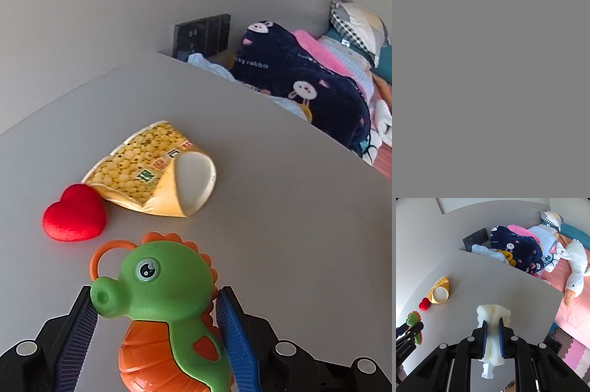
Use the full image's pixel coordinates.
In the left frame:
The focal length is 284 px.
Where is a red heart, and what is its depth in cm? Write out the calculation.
Position in the image: (74, 214)
Opposite edges: (54, 239), (99, 195)
Apparent span = √((99 - 54)² + (239 - 195)²) = 63 px
True span ≈ 4.6 cm
Distance from the camera = focal length × true span / apparent span = 284 × 4.6 / 63 = 20.7 cm
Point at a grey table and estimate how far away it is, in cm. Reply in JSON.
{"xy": [271, 214], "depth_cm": 22.7}
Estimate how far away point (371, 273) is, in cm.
19.9
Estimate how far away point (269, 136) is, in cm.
28.0
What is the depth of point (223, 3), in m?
0.41
